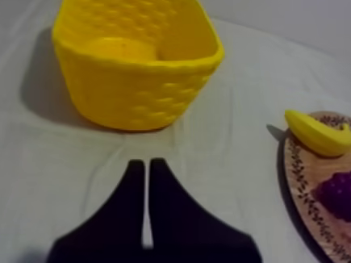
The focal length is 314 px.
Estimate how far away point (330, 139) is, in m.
0.383
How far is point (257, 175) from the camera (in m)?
0.369
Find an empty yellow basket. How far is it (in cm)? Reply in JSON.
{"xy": [138, 89], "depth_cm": 31.1}
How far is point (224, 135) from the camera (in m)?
0.414
